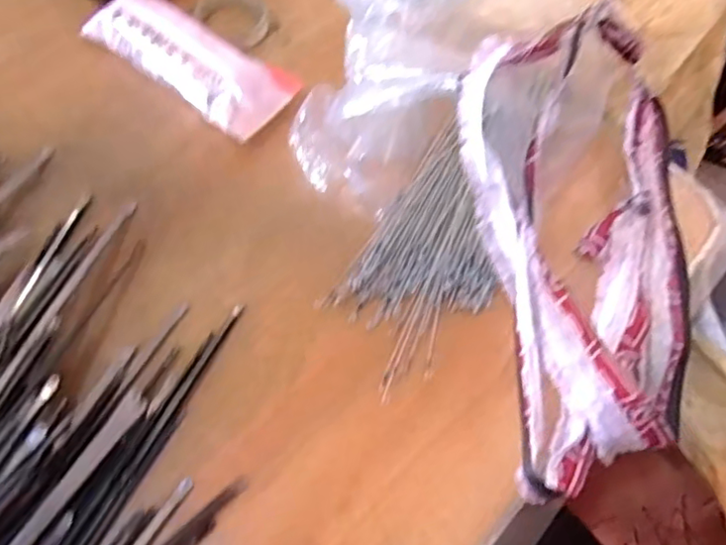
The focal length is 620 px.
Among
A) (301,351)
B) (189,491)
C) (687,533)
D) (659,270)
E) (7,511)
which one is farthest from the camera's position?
(687,533)

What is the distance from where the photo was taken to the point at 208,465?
26.2cm

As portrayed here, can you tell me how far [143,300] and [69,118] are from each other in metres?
0.128

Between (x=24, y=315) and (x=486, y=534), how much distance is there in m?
0.221

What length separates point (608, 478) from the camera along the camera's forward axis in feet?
1.757

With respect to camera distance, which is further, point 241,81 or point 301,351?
point 241,81

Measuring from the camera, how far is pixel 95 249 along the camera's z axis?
300 millimetres

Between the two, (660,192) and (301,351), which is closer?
(301,351)

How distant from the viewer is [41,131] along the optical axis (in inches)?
13.22

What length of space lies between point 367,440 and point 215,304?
0.097 metres

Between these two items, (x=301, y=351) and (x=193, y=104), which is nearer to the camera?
(x=301, y=351)

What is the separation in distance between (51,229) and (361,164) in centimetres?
15.8

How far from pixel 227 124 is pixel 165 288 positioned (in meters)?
0.099

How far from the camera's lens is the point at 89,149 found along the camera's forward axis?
0.334m

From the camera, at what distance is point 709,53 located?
0.386 metres

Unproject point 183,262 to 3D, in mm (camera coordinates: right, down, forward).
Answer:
(-91, -5, 307)

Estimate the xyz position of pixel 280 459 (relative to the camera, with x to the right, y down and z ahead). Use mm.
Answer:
(-36, 80, 266)

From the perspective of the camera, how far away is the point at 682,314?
1.037 ft

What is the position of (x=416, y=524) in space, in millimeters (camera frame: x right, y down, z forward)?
(22, 104, 258)

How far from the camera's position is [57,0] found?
38.7 centimetres

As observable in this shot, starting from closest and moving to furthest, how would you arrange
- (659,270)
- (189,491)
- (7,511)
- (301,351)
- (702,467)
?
(7,511)
(189,491)
(301,351)
(659,270)
(702,467)

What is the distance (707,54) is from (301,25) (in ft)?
0.819

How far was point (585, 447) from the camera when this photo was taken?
0.274 meters
